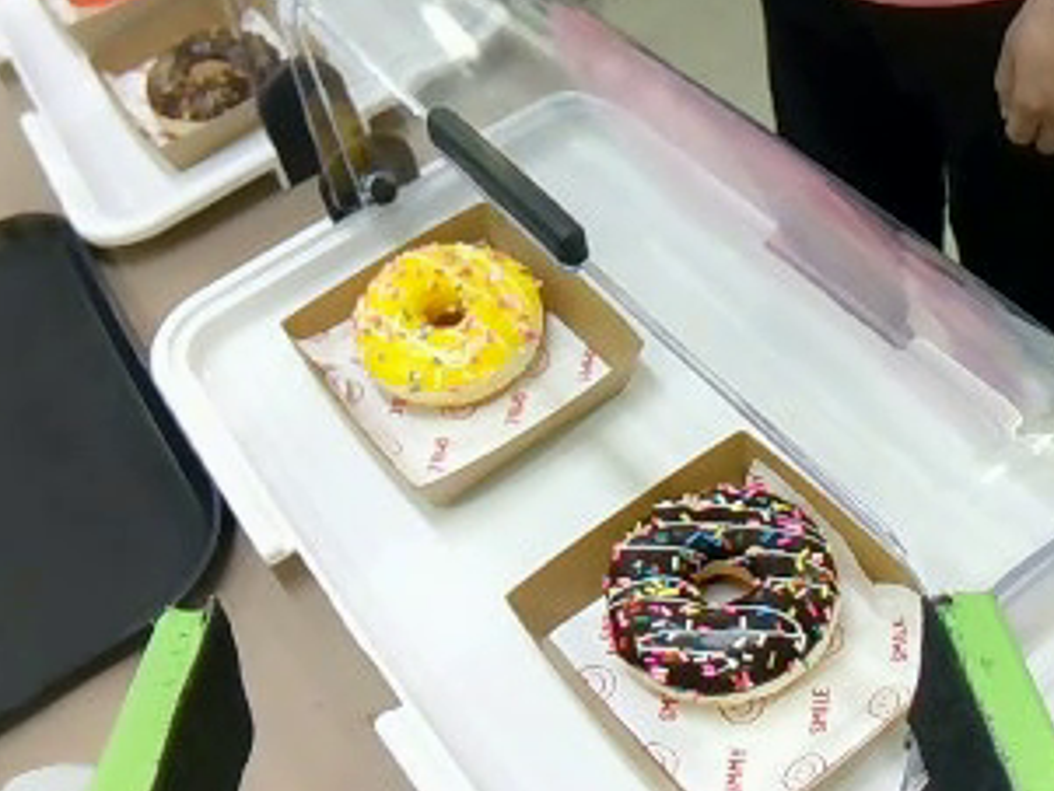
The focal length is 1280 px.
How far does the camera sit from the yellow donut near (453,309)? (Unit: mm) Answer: 631
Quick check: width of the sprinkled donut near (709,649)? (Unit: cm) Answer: 9.4
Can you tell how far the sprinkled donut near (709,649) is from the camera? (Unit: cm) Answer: 48.2
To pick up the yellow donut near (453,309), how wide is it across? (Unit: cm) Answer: 9.1
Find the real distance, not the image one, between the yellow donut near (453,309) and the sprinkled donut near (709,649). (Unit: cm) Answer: 22.8
